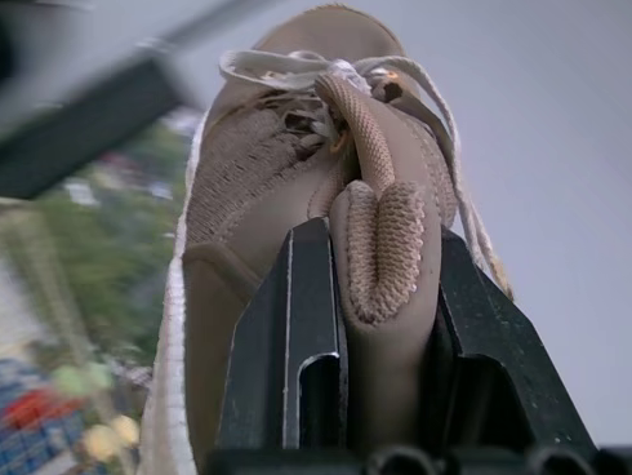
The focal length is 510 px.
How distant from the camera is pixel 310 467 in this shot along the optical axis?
0.05m

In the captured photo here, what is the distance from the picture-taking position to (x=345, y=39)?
15.7 cm

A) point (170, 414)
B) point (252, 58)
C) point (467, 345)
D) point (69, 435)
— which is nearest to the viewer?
point (467, 345)

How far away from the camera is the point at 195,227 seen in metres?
0.12

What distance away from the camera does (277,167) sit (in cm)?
12.2

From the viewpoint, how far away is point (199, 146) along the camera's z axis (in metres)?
0.15

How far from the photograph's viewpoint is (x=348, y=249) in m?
0.07

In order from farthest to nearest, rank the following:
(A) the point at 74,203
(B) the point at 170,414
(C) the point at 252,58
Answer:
(A) the point at 74,203 → (C) the point at 252,58 → (B) the point at 170,414

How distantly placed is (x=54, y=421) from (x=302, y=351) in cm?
54.1

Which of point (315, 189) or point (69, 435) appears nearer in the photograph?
point (315, 189)

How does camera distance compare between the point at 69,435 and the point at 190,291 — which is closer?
the point at 190,291

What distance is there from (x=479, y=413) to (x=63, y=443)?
54.1cm

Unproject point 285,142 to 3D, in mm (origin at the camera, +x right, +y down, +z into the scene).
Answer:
(-8, -24, 127)

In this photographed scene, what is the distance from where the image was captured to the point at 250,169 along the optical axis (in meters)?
0.13

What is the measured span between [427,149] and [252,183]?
4.2 cm

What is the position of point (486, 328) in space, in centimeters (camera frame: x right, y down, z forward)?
(2.2, 1.2, 6.4)

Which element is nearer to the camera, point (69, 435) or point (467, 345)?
point (467, 345)

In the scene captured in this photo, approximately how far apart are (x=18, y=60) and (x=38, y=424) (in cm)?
69.4

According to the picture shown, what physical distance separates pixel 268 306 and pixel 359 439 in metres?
0.02

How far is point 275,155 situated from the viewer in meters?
0.12

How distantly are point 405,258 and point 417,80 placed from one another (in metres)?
0.09

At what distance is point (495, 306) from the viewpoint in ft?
0.22

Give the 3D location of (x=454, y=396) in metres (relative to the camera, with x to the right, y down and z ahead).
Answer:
(0.018, 0.020, 0.064)
